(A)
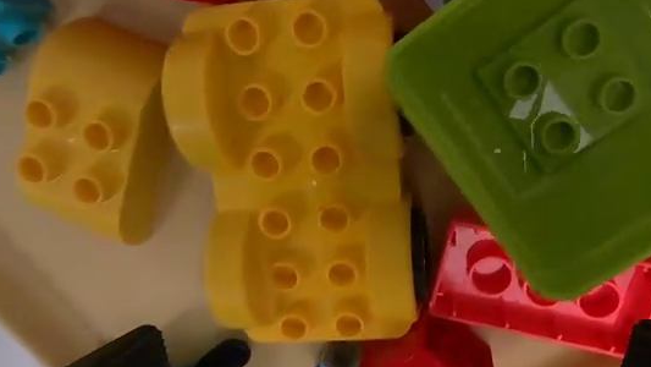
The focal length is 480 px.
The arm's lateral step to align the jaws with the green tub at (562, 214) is 1.5in to the right.
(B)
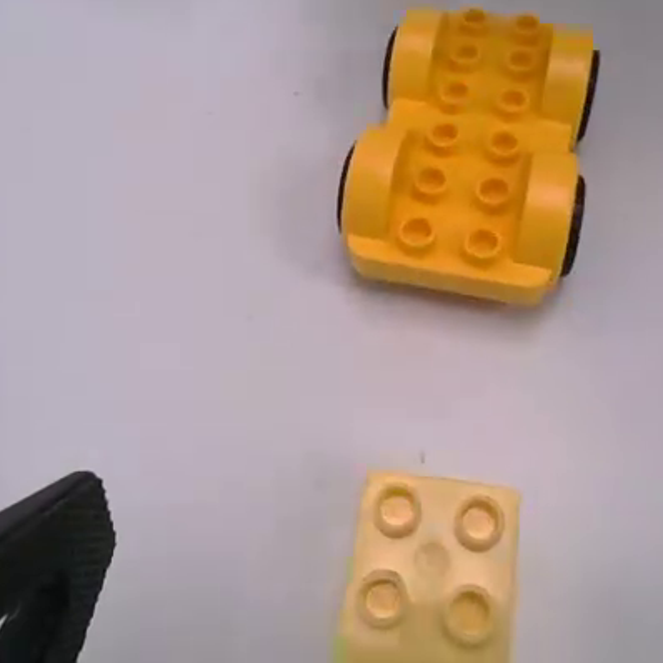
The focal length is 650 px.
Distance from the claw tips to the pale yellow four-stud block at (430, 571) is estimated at 1.4in.
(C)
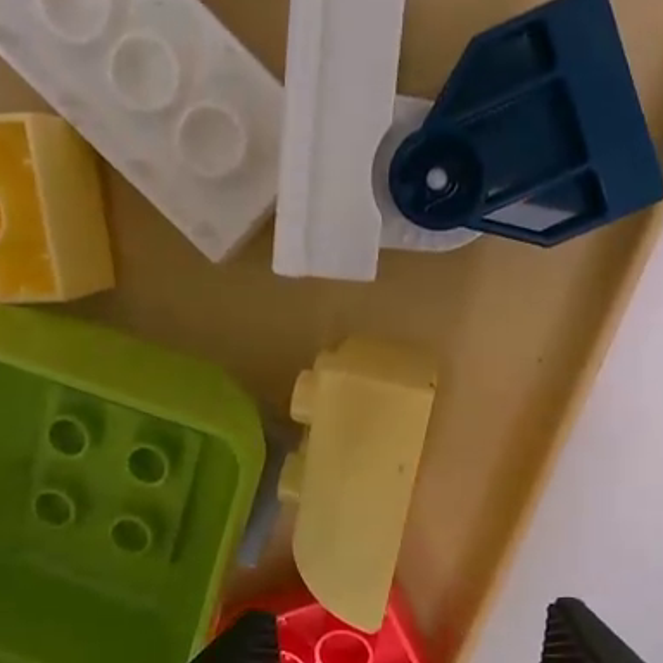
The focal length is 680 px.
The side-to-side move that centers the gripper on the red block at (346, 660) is 0.6in to the left.
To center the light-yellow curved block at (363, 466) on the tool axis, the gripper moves 0.3in to the left and 0.4in up.
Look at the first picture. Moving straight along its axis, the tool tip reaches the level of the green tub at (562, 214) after 1.1in.
